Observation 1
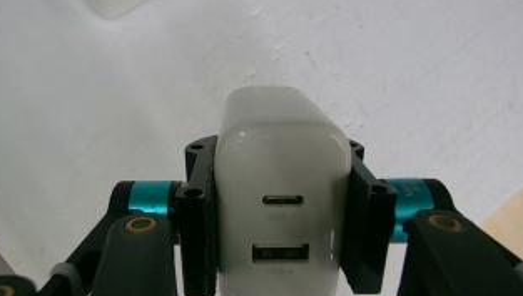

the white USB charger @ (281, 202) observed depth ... 8.9cm
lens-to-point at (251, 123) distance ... 8.8cm
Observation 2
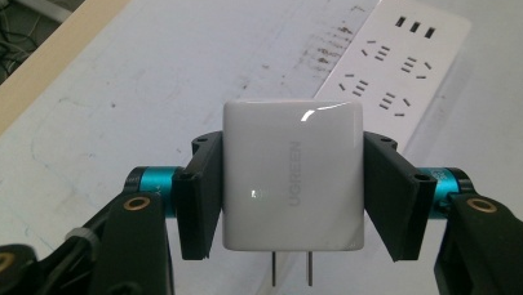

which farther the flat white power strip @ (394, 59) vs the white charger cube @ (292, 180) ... The flat white power strip
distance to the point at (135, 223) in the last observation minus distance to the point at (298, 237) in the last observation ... -2.8cm
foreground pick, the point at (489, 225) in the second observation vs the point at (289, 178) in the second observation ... The point at (489, 225) in the second observation
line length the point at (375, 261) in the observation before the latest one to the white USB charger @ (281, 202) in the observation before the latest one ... 2.6cm
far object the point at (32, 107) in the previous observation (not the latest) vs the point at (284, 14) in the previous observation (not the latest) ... The point at (284, 14) in the previous observation (not the latest)
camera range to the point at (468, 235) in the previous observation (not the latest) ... 7.1cm
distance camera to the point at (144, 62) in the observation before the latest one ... 23.4cm
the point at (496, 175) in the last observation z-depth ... 23.0cm
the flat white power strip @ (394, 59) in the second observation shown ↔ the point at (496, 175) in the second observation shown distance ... 13.1cm
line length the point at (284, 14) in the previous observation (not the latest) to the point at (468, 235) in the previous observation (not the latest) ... 22.1cm
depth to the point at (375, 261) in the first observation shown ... 8.7cm
